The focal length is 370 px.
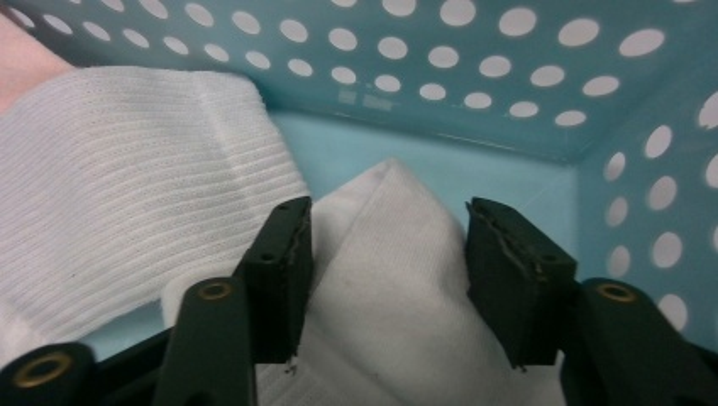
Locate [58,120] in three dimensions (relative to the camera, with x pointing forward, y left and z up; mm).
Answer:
(100, 82, 23)

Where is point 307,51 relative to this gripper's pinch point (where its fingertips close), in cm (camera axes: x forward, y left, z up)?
(0.2, 2.5, 5.6)

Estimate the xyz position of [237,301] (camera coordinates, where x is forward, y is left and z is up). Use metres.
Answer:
(0.062, 0.020, -0.017)

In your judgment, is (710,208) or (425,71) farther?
(425,71)

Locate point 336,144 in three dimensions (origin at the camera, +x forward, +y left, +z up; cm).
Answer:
(13.8, 0.8, 2.2)

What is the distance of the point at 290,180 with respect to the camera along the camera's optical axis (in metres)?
0.112

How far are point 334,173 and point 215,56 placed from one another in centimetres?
5.7

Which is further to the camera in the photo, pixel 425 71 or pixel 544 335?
pixel 425 71

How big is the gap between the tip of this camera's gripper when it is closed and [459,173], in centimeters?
4.0

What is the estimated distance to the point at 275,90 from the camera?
13.5 centimetres

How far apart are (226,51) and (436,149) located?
8.1 centimetres

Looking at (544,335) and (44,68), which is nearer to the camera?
(544,335)

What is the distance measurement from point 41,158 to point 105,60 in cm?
5.9

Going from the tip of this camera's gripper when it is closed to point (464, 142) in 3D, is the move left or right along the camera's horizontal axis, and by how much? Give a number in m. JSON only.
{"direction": "right", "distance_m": 0.031}

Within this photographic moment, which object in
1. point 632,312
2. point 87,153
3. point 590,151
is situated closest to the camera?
point 632,312

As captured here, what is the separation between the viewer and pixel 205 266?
0.092 m

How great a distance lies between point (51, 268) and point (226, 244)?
2.10 inches

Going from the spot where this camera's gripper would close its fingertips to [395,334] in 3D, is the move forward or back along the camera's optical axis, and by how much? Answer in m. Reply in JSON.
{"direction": "back", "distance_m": 0.029}

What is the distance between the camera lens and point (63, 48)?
0.140m

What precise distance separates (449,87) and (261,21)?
6.0 cm

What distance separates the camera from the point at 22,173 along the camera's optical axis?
0.104m

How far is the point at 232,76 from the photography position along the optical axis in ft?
0.416

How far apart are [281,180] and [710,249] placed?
105mm

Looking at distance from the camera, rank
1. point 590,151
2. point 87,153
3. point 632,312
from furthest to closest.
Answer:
point 590,151 > point 87,153 > point 632,312

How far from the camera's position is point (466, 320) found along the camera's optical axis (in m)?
0.085

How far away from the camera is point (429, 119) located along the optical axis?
13.1 cm

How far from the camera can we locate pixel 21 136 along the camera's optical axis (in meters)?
0.104
